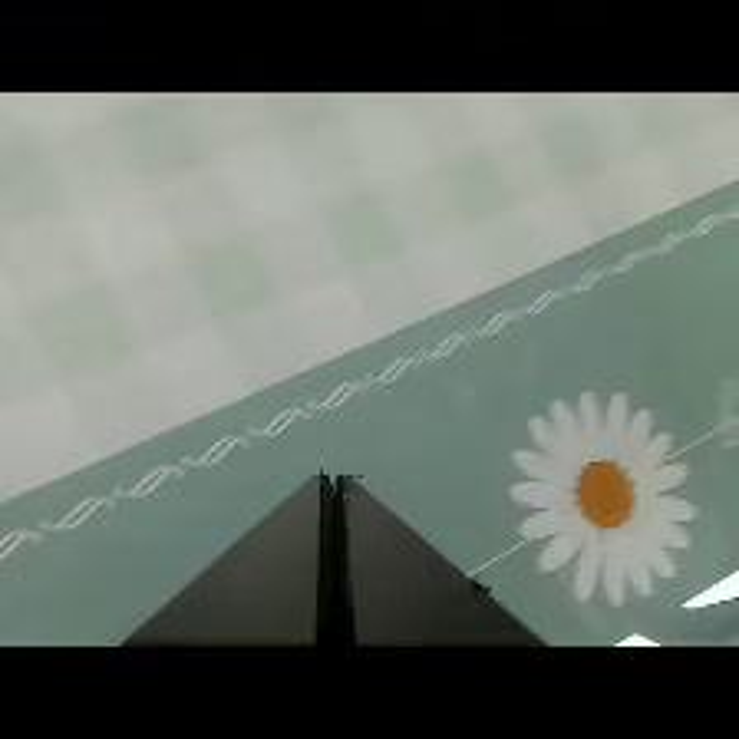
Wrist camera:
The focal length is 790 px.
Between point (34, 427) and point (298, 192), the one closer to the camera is point (34, 427).
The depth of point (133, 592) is 357 mm.
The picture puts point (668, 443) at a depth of 472 mm.
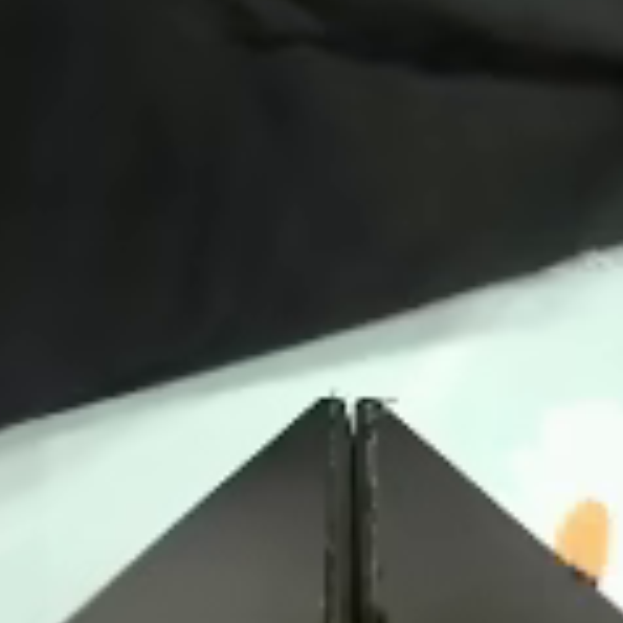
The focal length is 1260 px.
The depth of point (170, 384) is 351 mm.
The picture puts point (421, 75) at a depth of 397 mm.
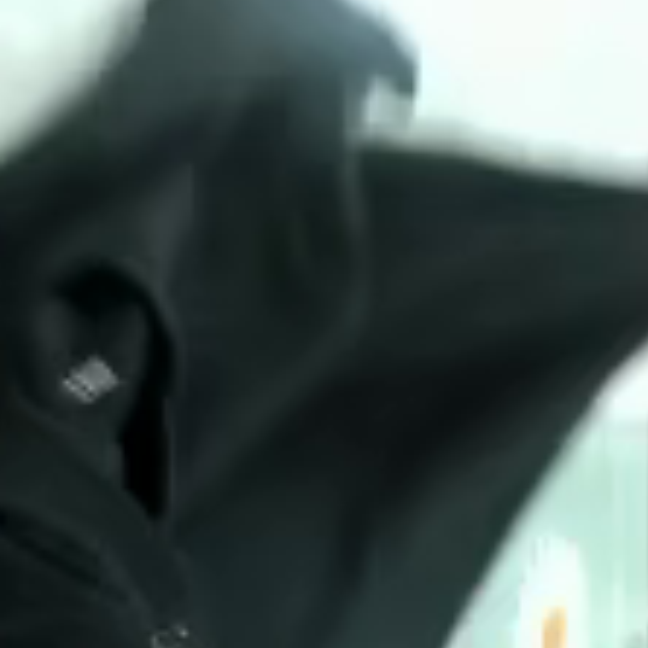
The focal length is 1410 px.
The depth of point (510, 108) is 763 mm.
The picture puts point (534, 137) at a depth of 789 mm.
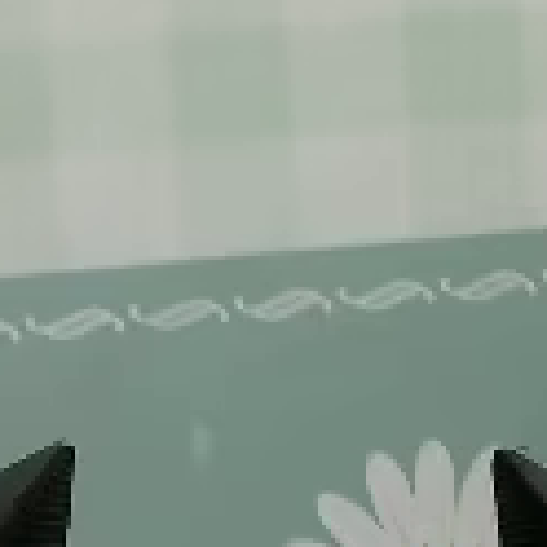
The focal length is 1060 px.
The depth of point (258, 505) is 357 mm.
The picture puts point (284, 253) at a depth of 356 mm.
